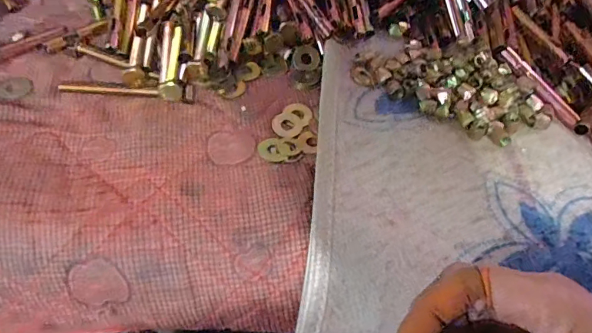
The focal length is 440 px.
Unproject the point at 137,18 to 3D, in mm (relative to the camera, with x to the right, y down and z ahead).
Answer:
(-142, -133, 399)

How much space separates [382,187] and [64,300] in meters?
0.226

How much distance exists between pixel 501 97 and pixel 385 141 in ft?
0.356

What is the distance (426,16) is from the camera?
1.394 ft

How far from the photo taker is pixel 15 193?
0.944 feet

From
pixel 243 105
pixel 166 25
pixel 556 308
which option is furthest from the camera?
pixel 166 25

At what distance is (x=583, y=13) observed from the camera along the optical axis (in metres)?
0.435

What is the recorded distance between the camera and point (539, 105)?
1.203ft

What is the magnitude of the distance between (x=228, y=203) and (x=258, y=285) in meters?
0.057

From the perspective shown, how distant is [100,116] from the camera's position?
1.108 ft

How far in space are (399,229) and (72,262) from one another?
212mm

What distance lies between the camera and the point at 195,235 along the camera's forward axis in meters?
0.287

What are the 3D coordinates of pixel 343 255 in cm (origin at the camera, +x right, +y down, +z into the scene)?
(3.0, 5.6, 28.2)

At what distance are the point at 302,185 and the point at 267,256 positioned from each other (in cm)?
5.6

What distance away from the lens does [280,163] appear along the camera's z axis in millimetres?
327

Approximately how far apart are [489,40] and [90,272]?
14.93 inches

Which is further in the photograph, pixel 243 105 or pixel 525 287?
pixel 243 105

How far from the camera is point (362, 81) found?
1.229 feet

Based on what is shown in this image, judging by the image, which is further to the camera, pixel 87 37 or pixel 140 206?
pixel 87 37

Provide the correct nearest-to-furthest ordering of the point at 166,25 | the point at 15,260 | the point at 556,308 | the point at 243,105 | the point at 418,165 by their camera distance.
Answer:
1. the point at 556,308
2. the point at 15,260
3. the point at 418,165
4. the point at 243,105
5. the point at 166,25

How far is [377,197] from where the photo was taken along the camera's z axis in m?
0.307

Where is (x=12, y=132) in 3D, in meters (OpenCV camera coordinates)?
(-0.204, -0.025, 0.320)

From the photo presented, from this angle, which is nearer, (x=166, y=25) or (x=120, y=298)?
(x=120, y=298)
